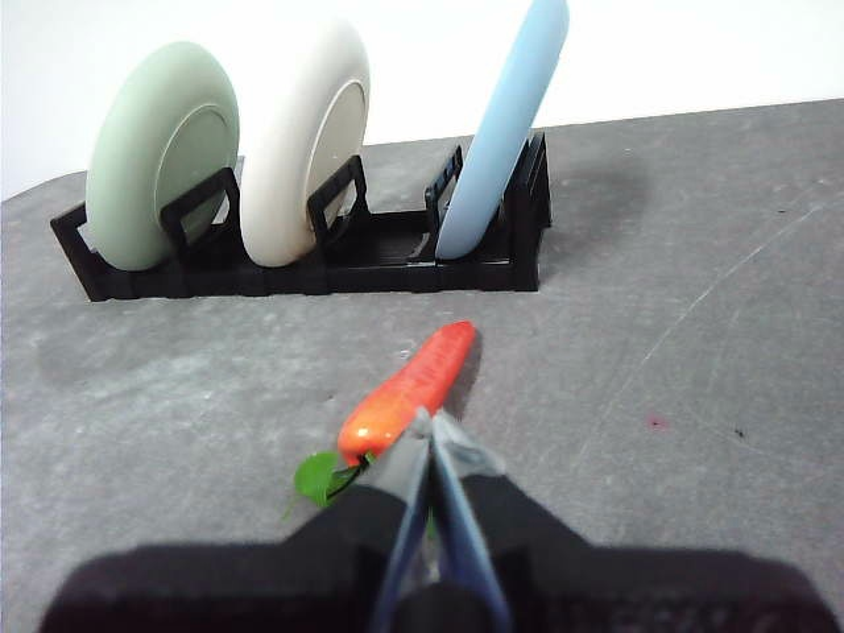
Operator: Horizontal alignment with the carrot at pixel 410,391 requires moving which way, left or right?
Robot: left
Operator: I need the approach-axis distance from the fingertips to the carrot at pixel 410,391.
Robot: 15cm
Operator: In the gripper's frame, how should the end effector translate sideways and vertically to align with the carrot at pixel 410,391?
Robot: left 1cm and down 7cm
